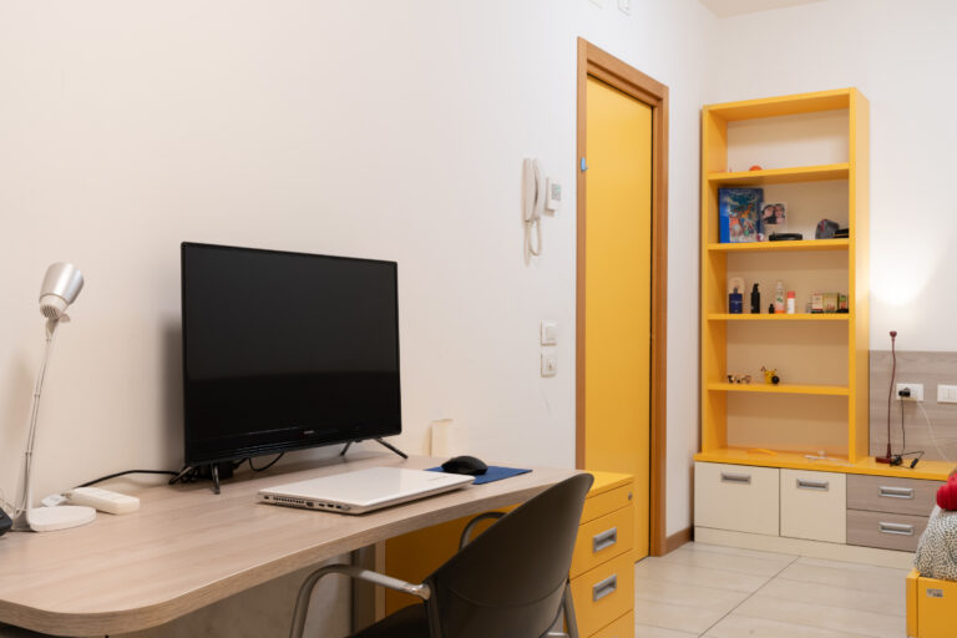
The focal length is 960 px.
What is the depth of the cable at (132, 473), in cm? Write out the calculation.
Opposite edges: (76, 487), (178, 474)
Real span ≈ 20.6 cm
Span in the image = √((178 − 76)² + (487 − 474)²) = 103 px
Distance from the camera = focal length × real span ÷ span in the image = 960 × 20.6 ÷ 103 = 192.0 cm
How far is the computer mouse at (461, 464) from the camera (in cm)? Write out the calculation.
Opposite edges: (440, 464), (488, 470)
Real span ≈ 11.1 cm
Span in the image = √((488 − 440)² + (470 − 464)²) = 48 px
Distance from the camera = focal length × real span ÷ span in the image = 960 × 11.1 ÷ 48 = 222.0 cm
